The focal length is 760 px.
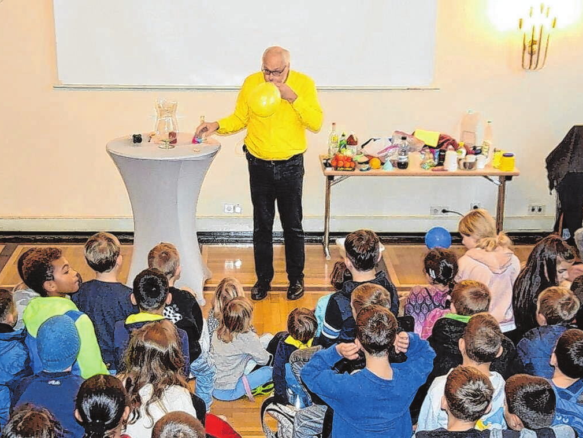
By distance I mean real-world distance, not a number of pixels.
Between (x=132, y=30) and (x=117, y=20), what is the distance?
139 mm

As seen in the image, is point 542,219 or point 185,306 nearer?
point 185,306

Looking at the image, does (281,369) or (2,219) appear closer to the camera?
(281,369)

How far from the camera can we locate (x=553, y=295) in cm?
336

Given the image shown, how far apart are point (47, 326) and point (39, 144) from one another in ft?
11.8

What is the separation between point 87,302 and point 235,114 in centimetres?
209

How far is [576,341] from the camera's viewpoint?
2896 millimetres

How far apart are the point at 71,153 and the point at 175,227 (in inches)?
68.3

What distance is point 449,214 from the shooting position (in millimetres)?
6490

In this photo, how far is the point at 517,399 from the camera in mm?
2615

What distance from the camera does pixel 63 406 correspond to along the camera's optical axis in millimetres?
2776

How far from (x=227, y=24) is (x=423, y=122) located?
1.75 metres

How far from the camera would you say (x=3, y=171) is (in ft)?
20.6

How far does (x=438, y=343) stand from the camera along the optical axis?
3.28m

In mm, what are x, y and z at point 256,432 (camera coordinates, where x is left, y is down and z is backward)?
(179, 1080, -3870)

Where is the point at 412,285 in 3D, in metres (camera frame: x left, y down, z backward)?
(-0.89, 0.49, -5.63)

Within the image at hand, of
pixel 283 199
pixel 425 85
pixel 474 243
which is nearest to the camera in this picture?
pixel 474 243

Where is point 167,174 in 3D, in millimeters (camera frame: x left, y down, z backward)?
(778, -280, -4790)

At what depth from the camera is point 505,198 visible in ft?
21.3

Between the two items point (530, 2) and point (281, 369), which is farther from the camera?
point (530, 2)

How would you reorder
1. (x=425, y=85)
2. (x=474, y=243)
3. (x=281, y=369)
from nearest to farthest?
(x=281, y=369) → (x=474, y=243) → (x=425, y=85)

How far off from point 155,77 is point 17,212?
66.0 inches

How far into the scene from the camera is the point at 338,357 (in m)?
2.86
